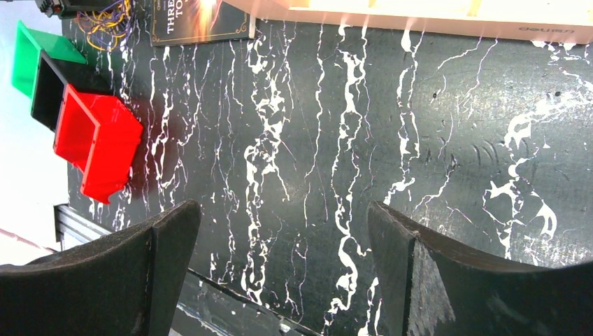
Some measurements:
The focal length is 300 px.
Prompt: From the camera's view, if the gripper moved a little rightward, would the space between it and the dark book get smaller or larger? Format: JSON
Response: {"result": "larger"}

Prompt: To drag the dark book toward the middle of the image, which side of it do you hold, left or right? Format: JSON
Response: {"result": "right"}

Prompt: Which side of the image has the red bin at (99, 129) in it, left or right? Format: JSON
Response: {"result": "left"}

